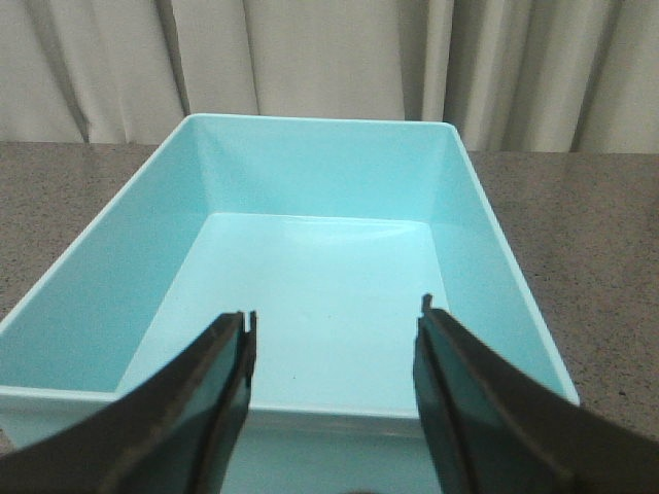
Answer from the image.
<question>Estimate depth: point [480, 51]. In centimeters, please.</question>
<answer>61.9cm</answer>
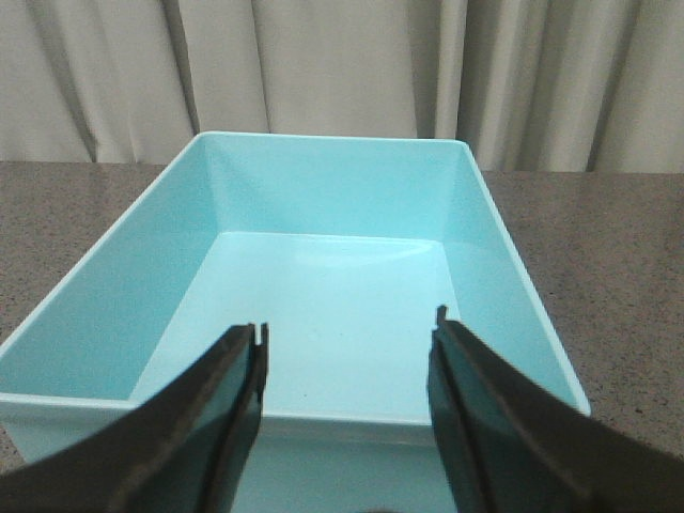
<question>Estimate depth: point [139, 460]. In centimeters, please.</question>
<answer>6.6cm</answer>
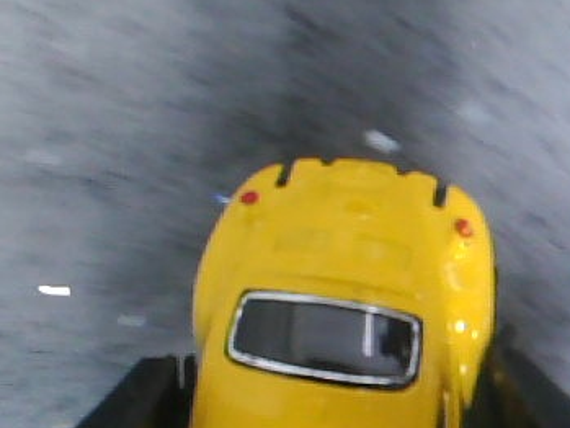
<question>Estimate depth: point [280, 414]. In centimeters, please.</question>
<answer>10.3cm</answer>
